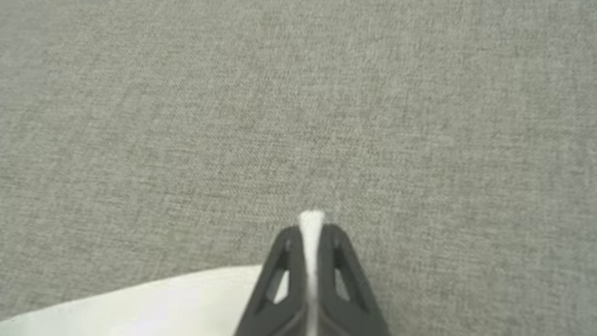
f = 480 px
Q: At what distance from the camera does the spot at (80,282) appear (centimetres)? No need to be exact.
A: About 13 centimetres
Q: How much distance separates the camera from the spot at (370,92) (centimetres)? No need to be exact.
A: About 15 centimetres
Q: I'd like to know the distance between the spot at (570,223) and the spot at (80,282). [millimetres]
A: About 126 millimetres
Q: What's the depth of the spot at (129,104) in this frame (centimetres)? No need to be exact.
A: About 16 centimetres
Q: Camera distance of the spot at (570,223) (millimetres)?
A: About 114 millimetres
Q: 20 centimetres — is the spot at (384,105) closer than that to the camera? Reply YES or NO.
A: YES
